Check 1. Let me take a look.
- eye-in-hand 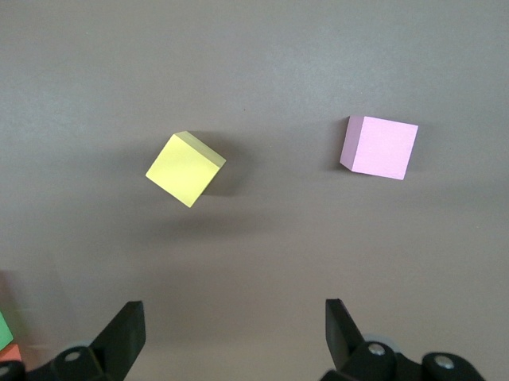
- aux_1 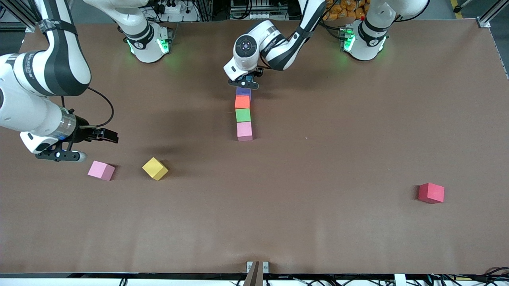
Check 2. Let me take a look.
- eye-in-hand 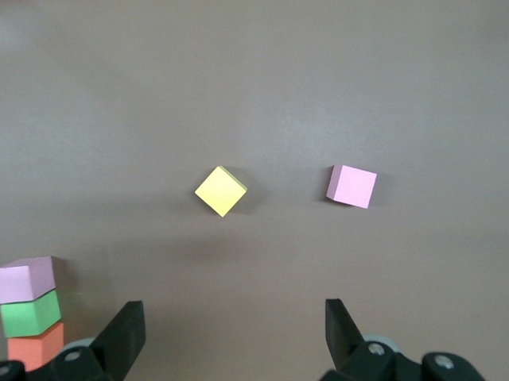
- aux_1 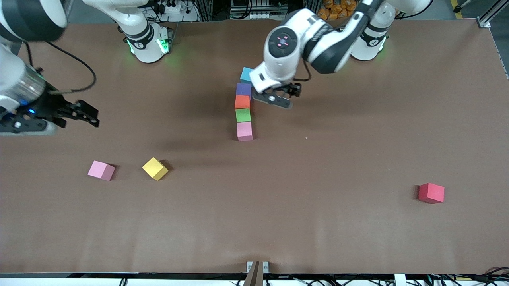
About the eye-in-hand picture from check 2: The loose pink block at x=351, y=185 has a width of 8 cm.
